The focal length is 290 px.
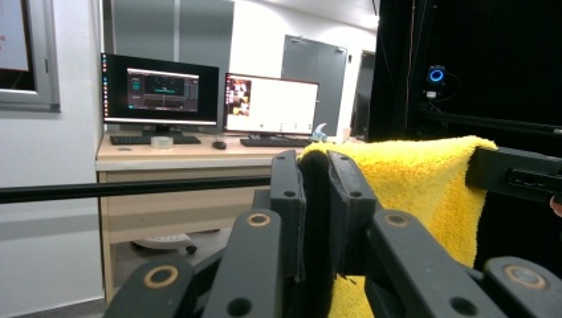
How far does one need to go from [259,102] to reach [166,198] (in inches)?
31.67

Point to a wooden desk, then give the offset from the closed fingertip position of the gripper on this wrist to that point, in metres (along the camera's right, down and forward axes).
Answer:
(179, 155), offset (-0.478, -0.024, 1.209)

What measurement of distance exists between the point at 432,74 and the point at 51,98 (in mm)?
1634

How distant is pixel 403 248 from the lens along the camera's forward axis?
0.193 feet

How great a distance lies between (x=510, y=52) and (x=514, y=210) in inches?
25.37

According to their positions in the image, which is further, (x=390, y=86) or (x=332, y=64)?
(x=332, y=64)

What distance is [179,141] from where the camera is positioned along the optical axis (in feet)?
5.010

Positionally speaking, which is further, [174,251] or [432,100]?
[174,251]

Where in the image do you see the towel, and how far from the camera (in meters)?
(423,192), 0.144 meters

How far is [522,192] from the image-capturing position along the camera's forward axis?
0.505ft

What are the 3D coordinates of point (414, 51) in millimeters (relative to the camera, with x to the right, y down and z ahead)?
(633, -516, 1364)

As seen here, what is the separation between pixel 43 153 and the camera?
3.475 feet

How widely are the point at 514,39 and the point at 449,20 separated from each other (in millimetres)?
305

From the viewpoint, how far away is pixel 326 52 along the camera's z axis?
4.401 m

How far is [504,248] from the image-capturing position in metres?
1.165

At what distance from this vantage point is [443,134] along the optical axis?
1416 mm

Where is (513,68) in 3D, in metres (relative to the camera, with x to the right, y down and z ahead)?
(0.954, -0.374, 1.172)

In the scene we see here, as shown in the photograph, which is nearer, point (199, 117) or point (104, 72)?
point (104, 72)

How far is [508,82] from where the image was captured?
1190 millimetres
